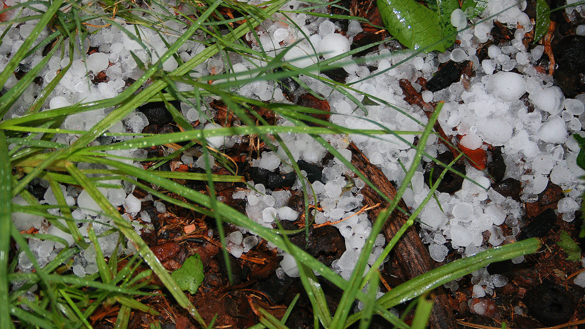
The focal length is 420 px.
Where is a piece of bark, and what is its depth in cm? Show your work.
Position in the image: (428, 111)
Edges: (401, 79), (457, 155)
Apparent size = √((457 − 401)² + (155 − 79)²) = 94 px
True size ≈ 4.4 cm
Distance = focal length × true size ÷ apparent size = 420 × 4.4 ÷ 94 = 19.7 cm
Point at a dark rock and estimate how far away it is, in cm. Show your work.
Position in the image: (550, 304)
Edges: (524, 295), (574, 312)
Apparent size = √((574 − 524)² + (312 − 295)²) = 53 px
True size ≈ 2.3 cm
Distance = focal length × true size ÷ apparent size = 420 × 2.3 ÷ 53 = 18.2 cm
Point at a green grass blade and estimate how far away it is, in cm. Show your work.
Position in the image: (135, 242)
Edges: (70, 164), (206, 325)
Apparent size = √((206 − 70)² + (325 − 164)²) = 211 px
True size ≈ 7.7 cm
Distance = focal length × true size ÷ apparent size = 420 × 7.7 ÷ 211 = 15.3 cm
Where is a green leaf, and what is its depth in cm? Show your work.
Position in the image: (189, 274)
Edges: (183, 289), (198, 253)
Apparent size = √((198 − 183)² + (289 − 253)²) = 39 px
True size ≈ 1.6 cm
Distance = focal length × true size ÷ apparent size = 420 × 1.6 ÷ 39 = 17.2 cm
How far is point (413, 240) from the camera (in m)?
0.181
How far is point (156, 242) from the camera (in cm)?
17.9
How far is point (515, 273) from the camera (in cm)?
18.8
